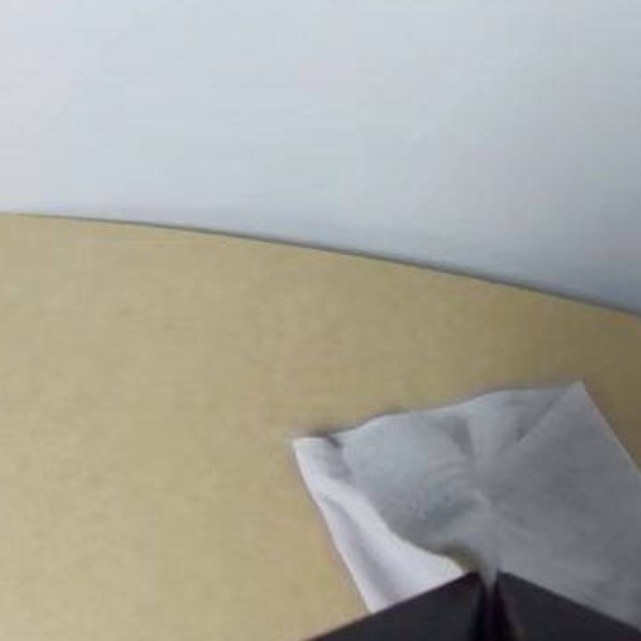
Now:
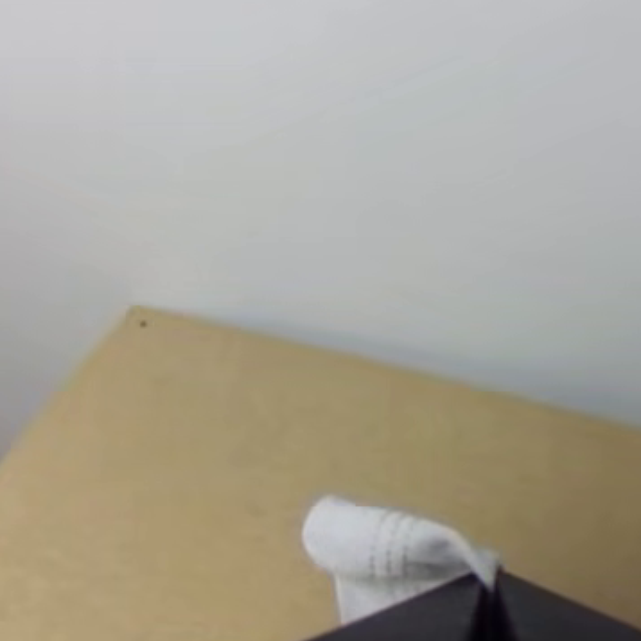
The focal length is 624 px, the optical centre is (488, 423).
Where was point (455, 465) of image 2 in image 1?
[321, 380]
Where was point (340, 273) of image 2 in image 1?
[180, 146]
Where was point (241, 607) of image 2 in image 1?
[86, 606]
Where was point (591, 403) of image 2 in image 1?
[505, 267]
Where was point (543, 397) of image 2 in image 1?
[445, 262]
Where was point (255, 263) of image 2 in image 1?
[84, 148]
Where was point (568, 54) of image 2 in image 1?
out of view
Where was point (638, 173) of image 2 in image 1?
out of view
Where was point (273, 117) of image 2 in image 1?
out of view
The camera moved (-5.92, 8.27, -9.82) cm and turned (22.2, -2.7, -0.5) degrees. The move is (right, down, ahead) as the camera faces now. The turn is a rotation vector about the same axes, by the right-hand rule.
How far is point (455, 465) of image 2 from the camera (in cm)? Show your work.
Same point in image 1: (321, 380)
Lens distortion: small
With the camera's turn undone = (321, 380) rotated by (-22.2, 2.7, 0.5) degrees = (344, 627)
Disparity in y = 627 - 465 = 162 px
Pixels from centre = 627 - 423 = 204 px
Depth = (focal length × move down - pixels from centre × move ahead) / disparity = (624 × 8.27 - 204 × (-9.82)) / 162 = (5160.48 - (-2003.28)) / 162 = 7163.76 / 162 = 44.2 cm
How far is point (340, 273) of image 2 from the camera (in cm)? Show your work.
Same point in image 1: (180, 146)
Lens distortion: too large to triangulate
Estimated depth ≈ 48.4 cm
